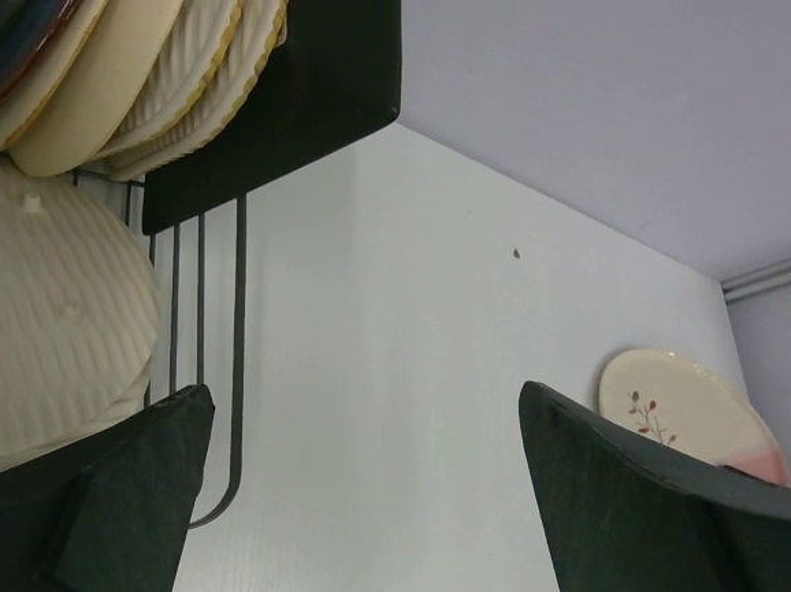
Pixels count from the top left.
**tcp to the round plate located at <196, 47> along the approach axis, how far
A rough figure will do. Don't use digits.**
fifteen centimetres

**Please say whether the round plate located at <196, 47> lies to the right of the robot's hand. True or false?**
false

